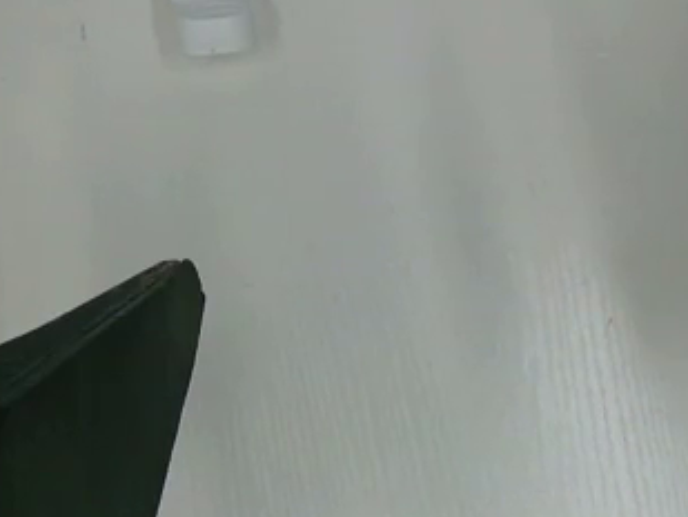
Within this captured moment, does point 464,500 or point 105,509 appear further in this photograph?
point 464,500

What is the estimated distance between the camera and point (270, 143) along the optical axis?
0.343m

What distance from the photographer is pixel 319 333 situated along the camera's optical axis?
33.7 cm

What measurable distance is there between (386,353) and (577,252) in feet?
0.287

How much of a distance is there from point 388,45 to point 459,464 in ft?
0.549

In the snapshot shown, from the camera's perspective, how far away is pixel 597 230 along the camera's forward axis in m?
0.349

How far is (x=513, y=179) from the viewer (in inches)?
13.72

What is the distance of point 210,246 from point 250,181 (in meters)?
0.029

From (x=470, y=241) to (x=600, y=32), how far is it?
109 millimetres

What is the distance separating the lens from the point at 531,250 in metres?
0.346

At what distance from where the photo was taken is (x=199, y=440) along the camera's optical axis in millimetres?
330

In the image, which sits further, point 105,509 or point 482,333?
point 482,333

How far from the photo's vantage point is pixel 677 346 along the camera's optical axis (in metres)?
0.347

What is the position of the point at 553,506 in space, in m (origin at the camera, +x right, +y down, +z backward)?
(0.081, 0.095, -0.337)

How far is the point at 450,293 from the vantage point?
342 mm

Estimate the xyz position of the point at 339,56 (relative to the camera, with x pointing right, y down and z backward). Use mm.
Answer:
(-2, -81, -349)

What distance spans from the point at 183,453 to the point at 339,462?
5.6cm

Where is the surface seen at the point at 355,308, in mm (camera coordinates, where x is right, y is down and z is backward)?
(5, 19, -339)

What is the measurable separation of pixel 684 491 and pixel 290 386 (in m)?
0.161

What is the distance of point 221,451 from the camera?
1.083ft

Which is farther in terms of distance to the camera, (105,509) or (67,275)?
(67,275)
